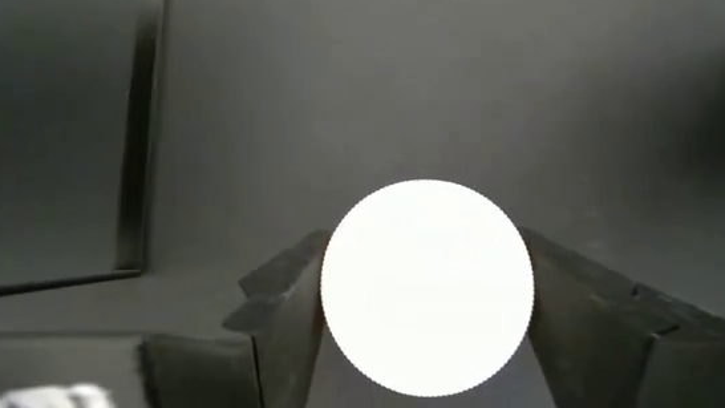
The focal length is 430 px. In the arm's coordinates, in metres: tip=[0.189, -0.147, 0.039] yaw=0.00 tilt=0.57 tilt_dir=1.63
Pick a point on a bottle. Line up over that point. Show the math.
Bottle: at (426, 289)
Where the gripper would land: (417, 244)
Error right in the picture ≈ 0.000 m
Error up in the picture ≈ -0.009 m
Picture right, in the arm's axes = (cos(yaw), sin(yaw)) = (cos(0.00), sin(0.00)) = (1.000, 0.000)
Picture up, in the arm's axes = (-sin(yaw), cos(yaw)) = (0.000, 1.000)
Move = error right × picture right + error up × picture up = 0.000 × (1.000, 0.000) + (-0.009) × (0.000, 1.000) = (0.000, -0.009) m
Target = tip + move = (0.189, -0.147) + (0.000, -0.009) = (0.189, -0.156) m
Distance to move = √(0.000² + (-0.009)²) = 0.009 m
Already lined up (within 0.02 m)? 0.009 < 0.02, so yes
